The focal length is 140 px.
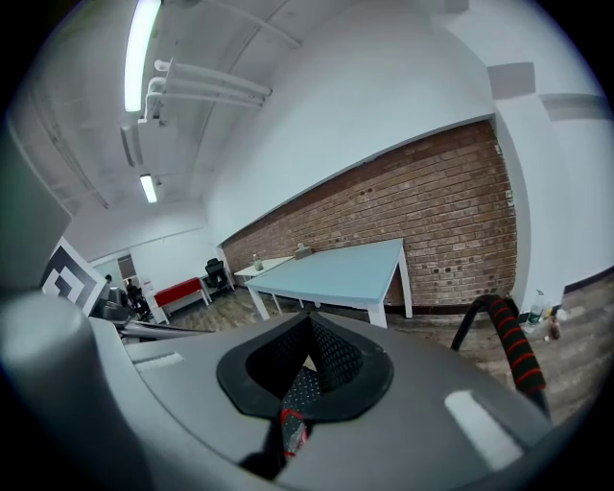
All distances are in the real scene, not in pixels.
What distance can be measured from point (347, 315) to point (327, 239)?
0.856m

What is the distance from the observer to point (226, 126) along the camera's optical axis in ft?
5.614

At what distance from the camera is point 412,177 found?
85.8cm

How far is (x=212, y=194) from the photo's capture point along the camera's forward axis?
118.73 inches

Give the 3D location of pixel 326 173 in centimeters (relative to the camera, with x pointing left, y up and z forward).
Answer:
(-13.3, 58.5, 114.2)

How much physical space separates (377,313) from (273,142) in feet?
5.841

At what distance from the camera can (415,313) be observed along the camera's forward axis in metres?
1.057

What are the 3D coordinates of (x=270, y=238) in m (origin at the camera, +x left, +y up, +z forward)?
(0.625, 0.062, 2.154)

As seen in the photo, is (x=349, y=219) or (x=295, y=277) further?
(x=349, y=219)

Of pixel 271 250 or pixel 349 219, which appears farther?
pixel 271 250

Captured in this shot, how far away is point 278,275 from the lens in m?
1.144

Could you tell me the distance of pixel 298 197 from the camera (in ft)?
5.163

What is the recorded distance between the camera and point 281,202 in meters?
1.584

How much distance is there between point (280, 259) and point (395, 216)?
1.496 m

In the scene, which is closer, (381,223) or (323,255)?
(381,223)

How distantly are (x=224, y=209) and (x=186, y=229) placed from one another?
1877mm

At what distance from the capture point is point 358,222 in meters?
1.227
